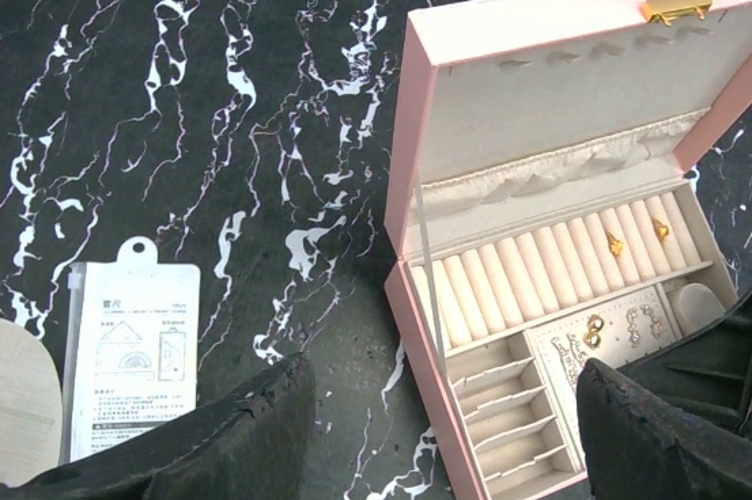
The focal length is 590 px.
**In the camera's view, shifting the gripper which way, left or right, would widen the sideways gap to the white tag at column 133, row 334?**
right

**If a printed copy of the photo were rotated by 180 degrees once, where would the box at column 577, row 84 be, right or left?**
left

